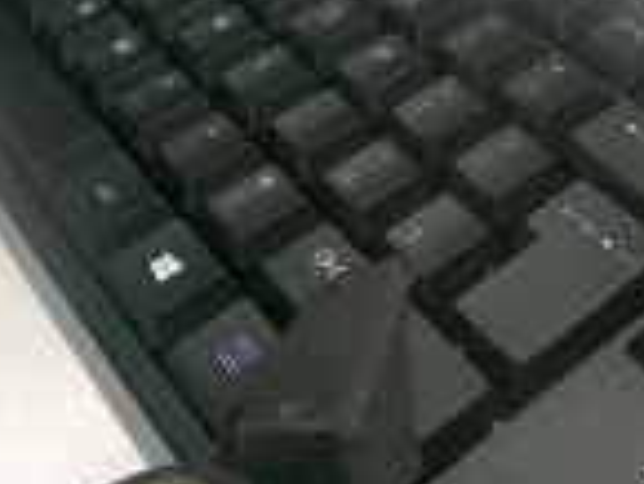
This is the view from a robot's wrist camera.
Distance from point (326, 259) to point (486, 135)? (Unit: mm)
~40 mm
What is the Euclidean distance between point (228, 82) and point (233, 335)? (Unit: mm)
~61 mm
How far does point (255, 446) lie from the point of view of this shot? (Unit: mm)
~74 mm
